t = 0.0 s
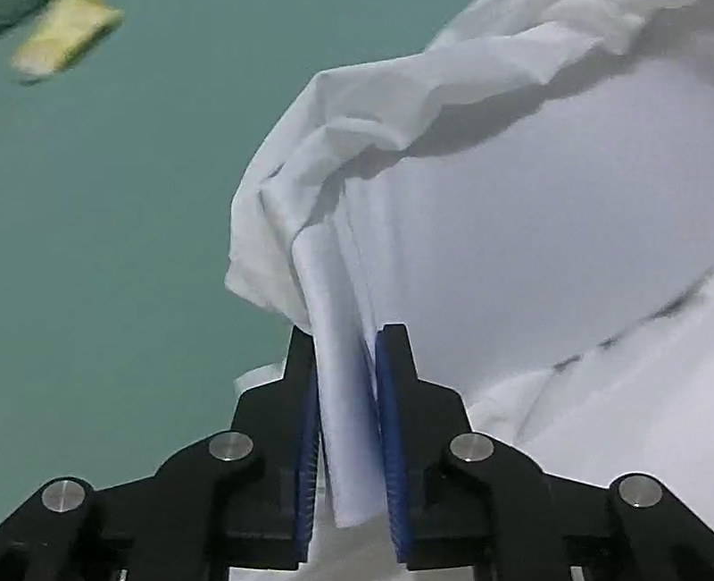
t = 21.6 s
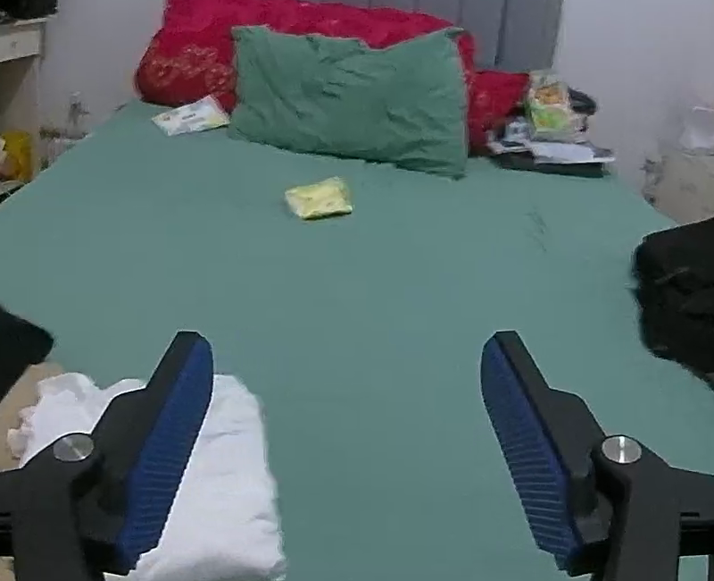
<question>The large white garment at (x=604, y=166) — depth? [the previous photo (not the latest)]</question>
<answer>roughly 15.1 centimetres</answer>
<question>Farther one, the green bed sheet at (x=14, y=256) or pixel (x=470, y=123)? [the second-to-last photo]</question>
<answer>the green bed sheet at (x=14, y=256)</answer>
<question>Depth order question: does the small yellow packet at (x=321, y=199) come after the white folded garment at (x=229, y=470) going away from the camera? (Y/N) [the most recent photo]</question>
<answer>Y</answer>
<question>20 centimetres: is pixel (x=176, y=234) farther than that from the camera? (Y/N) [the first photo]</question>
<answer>Y</answer>
